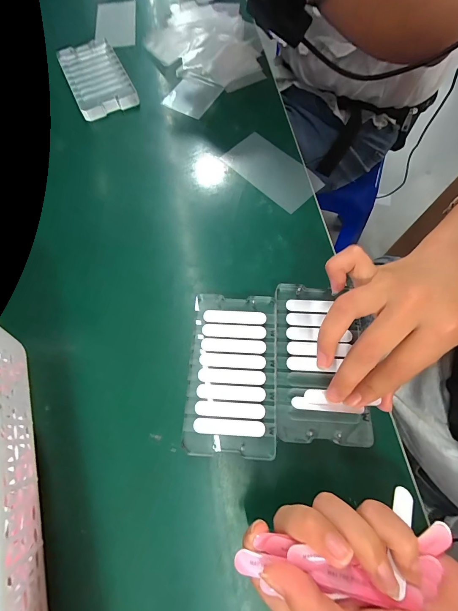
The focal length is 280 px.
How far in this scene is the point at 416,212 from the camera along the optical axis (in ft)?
3.405

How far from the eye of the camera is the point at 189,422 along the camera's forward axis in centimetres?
20.6

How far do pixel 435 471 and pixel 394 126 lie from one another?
576 mm

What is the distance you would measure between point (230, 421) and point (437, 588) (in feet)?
0.438

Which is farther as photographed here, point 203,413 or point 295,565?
point 203,413

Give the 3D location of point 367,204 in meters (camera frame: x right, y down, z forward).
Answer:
(0.337, -0.245, 0.676)

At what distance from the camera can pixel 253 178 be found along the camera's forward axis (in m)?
0.297

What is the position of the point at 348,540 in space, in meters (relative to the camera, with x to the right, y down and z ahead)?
(0.060, 0.117, 0.139)

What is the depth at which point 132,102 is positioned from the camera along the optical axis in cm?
33.0

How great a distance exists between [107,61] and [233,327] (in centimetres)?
37.8

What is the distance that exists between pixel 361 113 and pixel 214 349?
0.546 meters

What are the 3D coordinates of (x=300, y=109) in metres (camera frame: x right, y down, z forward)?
(0.137, -0.376, 0.536)

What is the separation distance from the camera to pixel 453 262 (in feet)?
0.652

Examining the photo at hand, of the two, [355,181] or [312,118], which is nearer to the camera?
[312,118]

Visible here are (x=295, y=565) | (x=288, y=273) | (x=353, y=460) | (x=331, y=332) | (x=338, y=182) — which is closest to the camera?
(x=295, y=565)

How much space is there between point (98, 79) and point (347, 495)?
19.47 inches

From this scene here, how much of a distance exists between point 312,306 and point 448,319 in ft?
0.303

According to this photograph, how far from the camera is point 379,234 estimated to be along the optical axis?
1095 mm

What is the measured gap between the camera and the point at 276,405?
0.208 meters

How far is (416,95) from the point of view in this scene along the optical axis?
1.592 feet

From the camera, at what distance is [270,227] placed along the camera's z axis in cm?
27.4

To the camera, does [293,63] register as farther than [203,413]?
Yes

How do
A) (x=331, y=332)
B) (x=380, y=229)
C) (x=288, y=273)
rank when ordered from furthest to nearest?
(x=380, y=229), (x=288, y=273), (x=331, y=332)
